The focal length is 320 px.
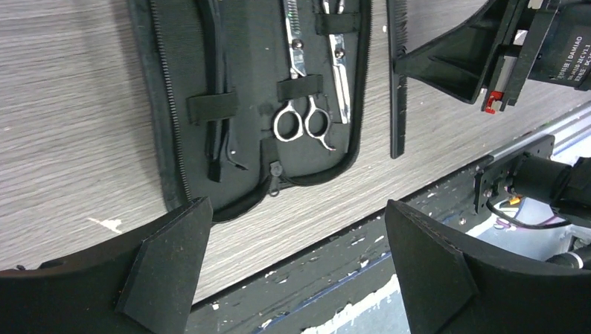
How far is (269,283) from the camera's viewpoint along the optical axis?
0.317 meters

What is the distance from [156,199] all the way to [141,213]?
14 millimetres

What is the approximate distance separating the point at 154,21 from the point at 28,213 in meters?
0.146

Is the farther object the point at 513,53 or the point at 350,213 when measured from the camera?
the point at 350,213

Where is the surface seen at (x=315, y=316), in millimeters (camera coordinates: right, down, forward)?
(22, 168, 362)

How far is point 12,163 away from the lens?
191 millimetres

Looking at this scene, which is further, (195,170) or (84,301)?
(195,170)

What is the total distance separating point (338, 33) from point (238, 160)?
5.19 inches

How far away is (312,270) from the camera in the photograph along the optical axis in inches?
13.47

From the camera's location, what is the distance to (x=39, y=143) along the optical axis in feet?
0.636

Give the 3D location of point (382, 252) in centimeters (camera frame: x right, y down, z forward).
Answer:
(10.7, 10.5, 39.3)

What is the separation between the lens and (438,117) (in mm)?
370

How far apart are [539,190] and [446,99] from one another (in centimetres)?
22.0

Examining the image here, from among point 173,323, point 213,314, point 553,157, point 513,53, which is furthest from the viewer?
point 553,157

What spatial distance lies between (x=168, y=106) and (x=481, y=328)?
16.8 centimetres

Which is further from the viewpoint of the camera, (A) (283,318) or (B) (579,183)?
(B) (579,183)

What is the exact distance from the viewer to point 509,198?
51.0 centimetres

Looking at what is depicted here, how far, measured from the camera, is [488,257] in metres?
0.076

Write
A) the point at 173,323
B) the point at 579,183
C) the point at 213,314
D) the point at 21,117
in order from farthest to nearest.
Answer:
1. the point at 579,183
2. the point at 213,314
3. the point at 21,117
4. the point at 173,323

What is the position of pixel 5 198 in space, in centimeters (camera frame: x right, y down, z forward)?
(-17.3, 1.9, 19.4)

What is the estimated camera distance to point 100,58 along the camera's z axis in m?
0.195

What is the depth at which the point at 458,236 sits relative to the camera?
0.094 m

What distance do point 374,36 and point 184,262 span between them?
259 mm
